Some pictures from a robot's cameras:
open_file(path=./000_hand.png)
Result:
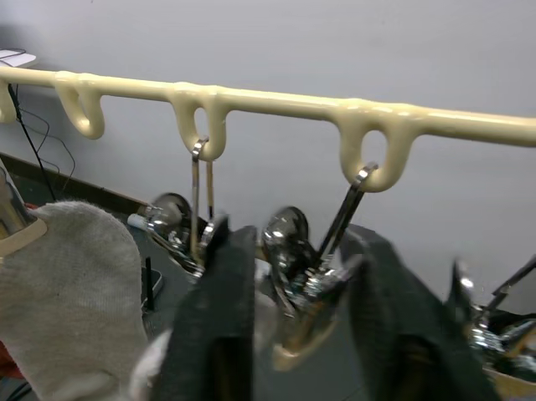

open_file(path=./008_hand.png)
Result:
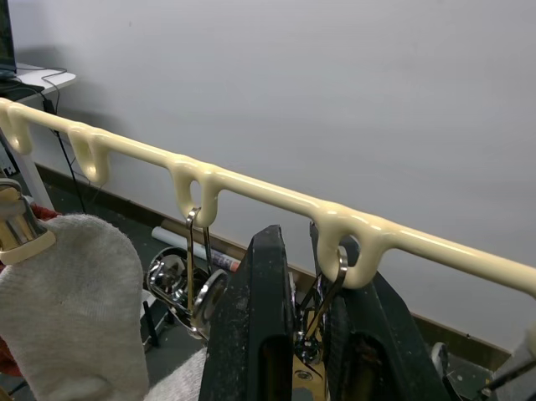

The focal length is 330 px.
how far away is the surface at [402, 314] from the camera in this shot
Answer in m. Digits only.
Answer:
0.066
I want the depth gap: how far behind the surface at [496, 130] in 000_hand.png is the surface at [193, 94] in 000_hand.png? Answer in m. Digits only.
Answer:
0.022
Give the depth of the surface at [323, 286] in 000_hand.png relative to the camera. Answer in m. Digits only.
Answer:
0.087
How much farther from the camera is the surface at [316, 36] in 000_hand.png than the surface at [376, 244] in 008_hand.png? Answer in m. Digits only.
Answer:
0.643
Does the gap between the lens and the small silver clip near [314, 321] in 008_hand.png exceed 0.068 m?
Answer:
Yes
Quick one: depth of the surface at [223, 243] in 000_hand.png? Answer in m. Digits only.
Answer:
0.083
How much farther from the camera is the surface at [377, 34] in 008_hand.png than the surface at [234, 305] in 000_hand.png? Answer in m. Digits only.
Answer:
0.597
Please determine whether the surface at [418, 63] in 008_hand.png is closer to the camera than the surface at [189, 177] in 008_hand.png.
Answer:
No
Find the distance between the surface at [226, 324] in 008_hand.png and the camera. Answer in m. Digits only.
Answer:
0.064
